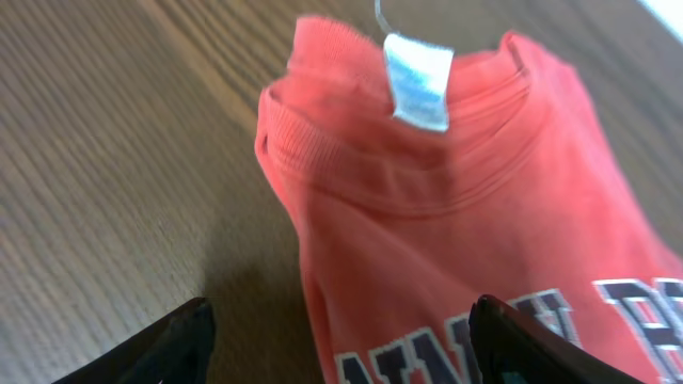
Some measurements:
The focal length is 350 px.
Operator: Tell me which way, left or right, the TCP should go for the T-shirt at pixel (481,245).
Robot: right
